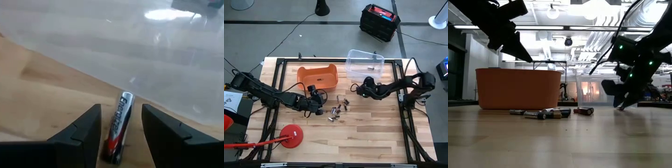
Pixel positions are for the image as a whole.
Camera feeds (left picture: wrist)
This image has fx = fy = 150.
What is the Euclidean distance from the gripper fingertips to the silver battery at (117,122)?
approx. 10 millimeters
